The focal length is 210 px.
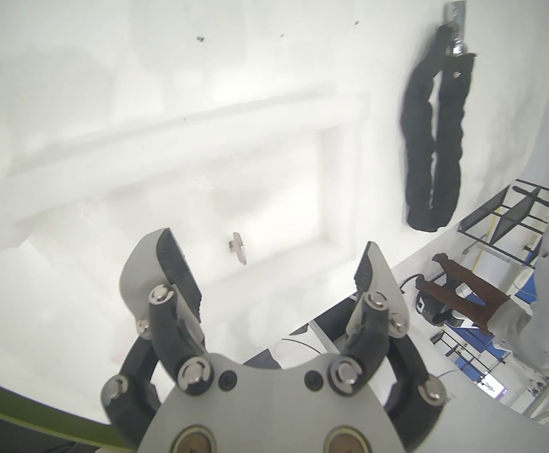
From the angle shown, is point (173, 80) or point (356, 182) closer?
point (173, 80)

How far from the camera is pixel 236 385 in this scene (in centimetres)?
5.7

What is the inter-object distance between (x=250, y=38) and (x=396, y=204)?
268 mm

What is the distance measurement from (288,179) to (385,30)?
0.158m

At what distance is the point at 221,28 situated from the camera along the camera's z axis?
0.128 m

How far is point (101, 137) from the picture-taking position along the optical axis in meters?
0.130

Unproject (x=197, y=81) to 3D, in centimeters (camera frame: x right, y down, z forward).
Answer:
(-4.9, -10.5, 13.7)

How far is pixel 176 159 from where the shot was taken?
0.149 meters

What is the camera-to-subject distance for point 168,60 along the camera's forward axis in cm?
12.5

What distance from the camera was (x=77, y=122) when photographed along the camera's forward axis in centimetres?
12.1

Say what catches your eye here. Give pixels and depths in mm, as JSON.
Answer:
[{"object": "key", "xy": [238, 249], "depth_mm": 197}]

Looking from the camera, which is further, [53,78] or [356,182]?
[356,182]

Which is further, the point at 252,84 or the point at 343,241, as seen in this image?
the point at 343,241

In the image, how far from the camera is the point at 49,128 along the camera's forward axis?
0.383 feet

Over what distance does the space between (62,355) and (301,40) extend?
0.360 m

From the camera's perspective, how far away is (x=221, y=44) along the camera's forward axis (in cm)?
13.2

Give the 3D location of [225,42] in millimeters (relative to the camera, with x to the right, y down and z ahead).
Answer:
(-29, -130, 132)

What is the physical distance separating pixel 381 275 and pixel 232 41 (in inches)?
6.89
